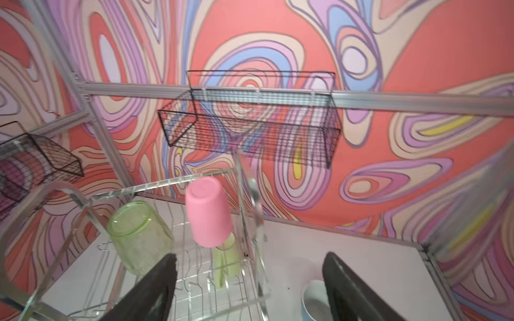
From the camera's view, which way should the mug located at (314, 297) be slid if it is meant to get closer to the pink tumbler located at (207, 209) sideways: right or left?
left
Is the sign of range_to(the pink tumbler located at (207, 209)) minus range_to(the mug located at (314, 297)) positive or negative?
negative
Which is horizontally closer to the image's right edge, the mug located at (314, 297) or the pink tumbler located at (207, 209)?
the mug
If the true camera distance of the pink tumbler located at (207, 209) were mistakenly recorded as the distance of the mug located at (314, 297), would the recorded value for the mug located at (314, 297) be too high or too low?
too low
